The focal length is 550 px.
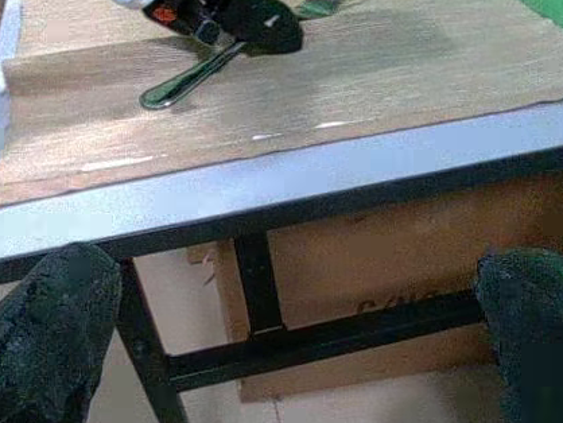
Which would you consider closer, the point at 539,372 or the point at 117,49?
the point at 539,372

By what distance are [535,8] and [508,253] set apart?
1.043ft

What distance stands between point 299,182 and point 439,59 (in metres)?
0.128

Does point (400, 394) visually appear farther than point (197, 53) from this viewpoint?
Yes

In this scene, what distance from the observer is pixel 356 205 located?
27.9cm

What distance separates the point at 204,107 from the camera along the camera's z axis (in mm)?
310

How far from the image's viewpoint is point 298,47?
342mm

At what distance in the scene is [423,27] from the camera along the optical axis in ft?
1.160

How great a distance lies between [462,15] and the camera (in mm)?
360

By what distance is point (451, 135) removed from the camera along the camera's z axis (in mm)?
289

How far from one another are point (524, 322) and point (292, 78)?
260 mm

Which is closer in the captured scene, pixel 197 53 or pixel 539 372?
pixel 539 372

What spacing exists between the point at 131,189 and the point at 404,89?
6.37 inches

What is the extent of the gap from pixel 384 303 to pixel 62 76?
0.414 m

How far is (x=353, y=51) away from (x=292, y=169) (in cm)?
10.6

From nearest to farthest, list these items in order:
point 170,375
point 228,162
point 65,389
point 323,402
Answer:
1. point 65,389
2. point 228,162
3. point 170,375
4. point 323,402

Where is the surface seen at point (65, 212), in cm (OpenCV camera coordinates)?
(-10.6, 0.0, 26.3)

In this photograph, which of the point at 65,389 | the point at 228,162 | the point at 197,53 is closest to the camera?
the point at 65,389

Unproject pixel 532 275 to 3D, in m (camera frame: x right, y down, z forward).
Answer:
(0.038, 0.010, 0.084)

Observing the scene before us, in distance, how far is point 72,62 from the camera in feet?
1.127

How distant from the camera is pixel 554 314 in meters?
0.076

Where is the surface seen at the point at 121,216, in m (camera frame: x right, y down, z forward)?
(-0.078, 0.002, 0.261)

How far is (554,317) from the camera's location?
0.249 ft
